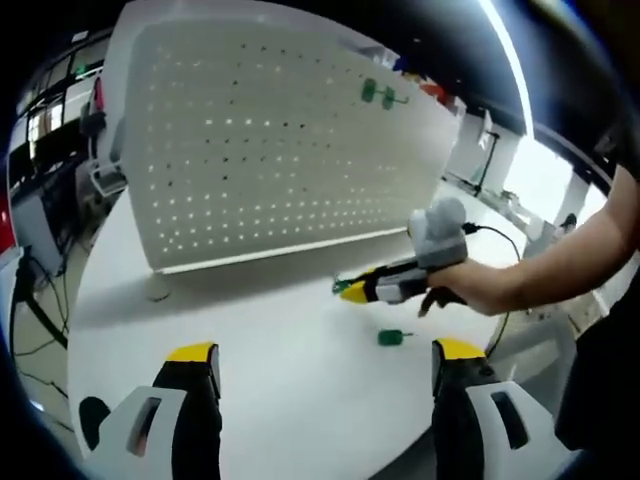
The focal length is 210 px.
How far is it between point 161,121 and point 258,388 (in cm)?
33.2

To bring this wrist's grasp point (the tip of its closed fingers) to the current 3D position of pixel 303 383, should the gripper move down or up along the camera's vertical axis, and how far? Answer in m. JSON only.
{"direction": "down", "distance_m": 0.114}

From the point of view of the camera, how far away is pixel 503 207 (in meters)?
2.357

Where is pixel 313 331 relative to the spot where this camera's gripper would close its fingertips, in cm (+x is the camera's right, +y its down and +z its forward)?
(-1.2, 7.0, 15.4)

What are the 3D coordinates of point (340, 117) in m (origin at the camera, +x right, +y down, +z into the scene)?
(0.026, -0.197, 0.287)

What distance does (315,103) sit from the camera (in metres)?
0.254

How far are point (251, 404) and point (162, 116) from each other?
344 mm

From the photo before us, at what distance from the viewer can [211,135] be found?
0.695 ft

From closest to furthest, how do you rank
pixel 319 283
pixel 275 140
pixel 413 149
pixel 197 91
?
pixel 197 91, pixel 275 140, pixel 319 283, pixel 413 149

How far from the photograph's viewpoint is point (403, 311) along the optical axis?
0.342m

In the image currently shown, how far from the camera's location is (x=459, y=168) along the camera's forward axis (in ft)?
13.349

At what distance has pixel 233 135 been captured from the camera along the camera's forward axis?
0.228m

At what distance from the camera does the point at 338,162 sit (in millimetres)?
340

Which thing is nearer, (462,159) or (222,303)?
(222,303)

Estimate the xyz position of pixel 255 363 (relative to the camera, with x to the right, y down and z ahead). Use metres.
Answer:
(-0.083, 0.144, 0.220)

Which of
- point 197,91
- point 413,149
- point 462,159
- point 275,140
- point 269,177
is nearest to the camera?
point 197,91

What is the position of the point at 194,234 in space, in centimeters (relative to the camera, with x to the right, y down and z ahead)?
(-19.5, -1.6, 27.9)

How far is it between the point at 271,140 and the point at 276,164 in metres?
0.038

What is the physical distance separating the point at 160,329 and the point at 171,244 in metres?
0.128

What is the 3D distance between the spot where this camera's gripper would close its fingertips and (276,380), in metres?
0.148

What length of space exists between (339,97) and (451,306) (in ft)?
1.433

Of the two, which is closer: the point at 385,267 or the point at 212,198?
the point at 212,198

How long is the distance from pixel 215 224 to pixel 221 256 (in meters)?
0.064

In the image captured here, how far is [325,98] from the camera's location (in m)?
0.255

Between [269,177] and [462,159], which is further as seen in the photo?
[462,159]

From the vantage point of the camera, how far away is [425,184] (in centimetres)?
52.4

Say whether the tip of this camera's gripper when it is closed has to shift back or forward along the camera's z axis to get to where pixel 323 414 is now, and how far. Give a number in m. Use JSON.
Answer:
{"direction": "forward", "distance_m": 0.060}
